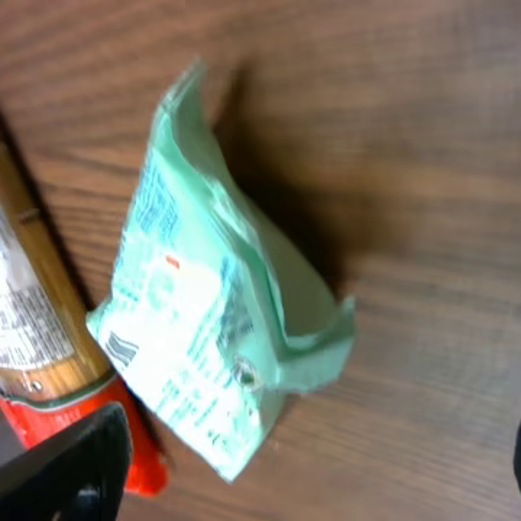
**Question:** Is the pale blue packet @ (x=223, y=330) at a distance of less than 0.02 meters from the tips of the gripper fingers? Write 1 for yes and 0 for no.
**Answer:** 0

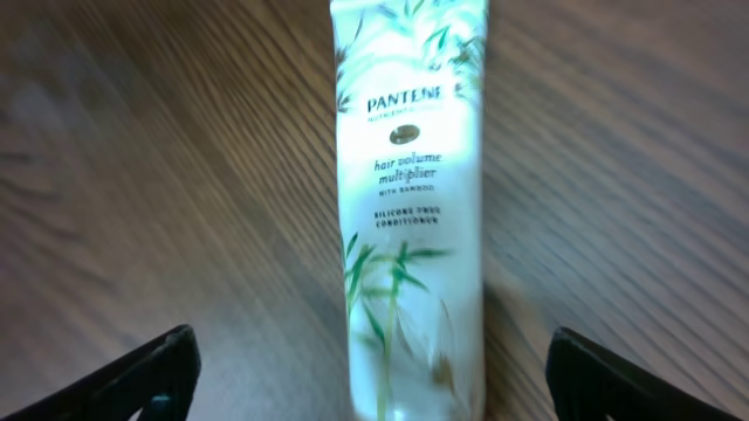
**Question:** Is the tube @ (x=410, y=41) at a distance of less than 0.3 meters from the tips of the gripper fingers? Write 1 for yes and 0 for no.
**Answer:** 1

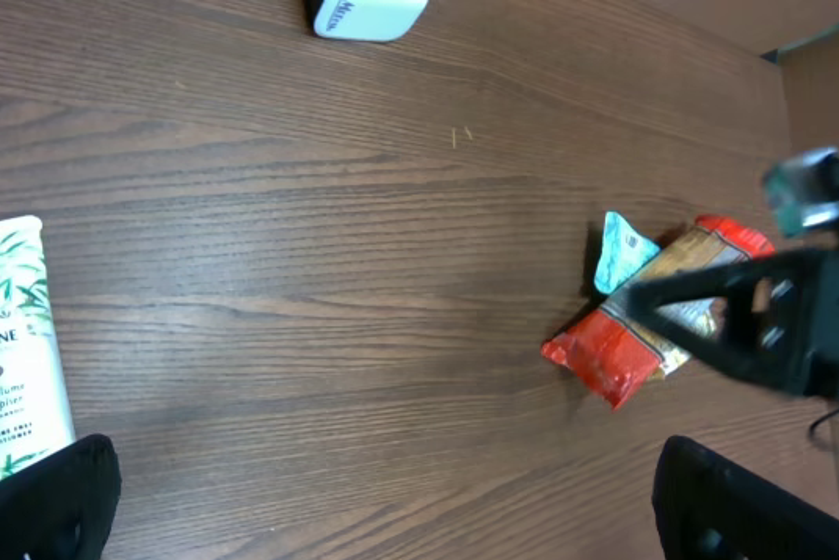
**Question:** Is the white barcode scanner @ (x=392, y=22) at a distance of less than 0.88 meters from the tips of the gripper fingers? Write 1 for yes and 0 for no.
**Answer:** 1

